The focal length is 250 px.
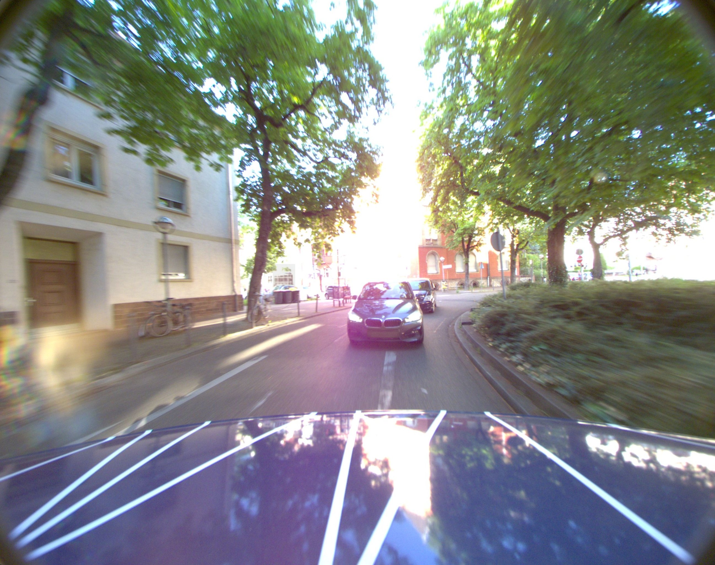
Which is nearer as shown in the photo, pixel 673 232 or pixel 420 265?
pixel 673 232

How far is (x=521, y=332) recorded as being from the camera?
435 cm

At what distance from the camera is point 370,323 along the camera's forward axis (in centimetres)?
543

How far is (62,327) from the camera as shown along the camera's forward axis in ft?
26.6

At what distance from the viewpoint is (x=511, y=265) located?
32968 mm

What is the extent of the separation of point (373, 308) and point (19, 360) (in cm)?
859

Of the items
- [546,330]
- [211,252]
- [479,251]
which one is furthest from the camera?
[479,251]

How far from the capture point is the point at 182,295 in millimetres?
11183

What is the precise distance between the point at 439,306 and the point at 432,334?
7818 mm

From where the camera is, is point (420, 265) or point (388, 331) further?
point (420, 265)

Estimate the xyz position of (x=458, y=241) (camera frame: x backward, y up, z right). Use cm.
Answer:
(-2507, 437, 991)

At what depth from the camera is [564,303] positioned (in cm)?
522

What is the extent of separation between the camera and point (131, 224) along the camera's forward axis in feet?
31.0

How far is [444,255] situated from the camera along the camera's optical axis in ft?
99.0

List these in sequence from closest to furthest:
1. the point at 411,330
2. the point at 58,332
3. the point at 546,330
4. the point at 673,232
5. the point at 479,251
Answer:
the point at 546,330, the point at 411,330, the point at 58,332, the point at 673,232, the point at 479,251

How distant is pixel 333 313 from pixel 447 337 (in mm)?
7564

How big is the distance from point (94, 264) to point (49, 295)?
1422 mm

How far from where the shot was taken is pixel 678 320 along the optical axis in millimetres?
4403

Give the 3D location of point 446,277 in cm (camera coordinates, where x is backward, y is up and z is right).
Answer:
(-3026, 89, 1059)

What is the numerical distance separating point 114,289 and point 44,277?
1.62 m

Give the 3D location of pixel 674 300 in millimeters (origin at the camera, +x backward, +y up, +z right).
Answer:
(-4479, -263, 5620)

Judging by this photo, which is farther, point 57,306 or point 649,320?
point 57,306

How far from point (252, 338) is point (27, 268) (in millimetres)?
6849
